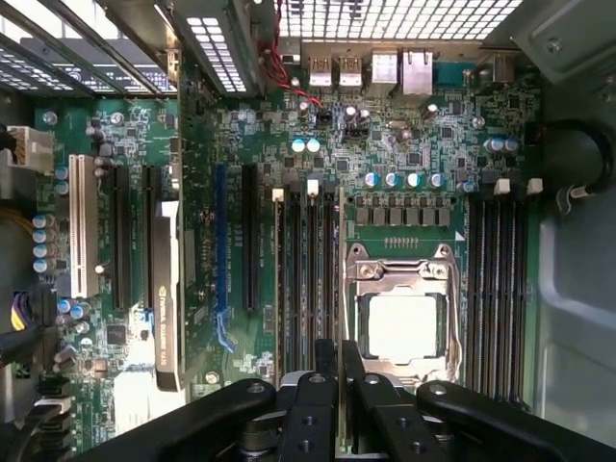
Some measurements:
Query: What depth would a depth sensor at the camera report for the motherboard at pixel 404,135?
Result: Close to 229 mm.
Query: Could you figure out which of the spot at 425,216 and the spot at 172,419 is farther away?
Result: It's the spot at 425,216.
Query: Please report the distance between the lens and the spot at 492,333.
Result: Looks like 245 mm.
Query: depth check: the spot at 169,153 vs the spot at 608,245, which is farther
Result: Looks like the spot at 169,153.
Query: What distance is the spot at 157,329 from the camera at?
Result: Close to 172 mm.
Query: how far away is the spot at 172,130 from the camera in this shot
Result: About 237 mm from the camera.
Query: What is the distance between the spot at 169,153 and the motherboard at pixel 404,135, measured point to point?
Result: Around 146 mm, point to point.
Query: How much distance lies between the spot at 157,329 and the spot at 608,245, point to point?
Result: About 230 mm, straight-line.
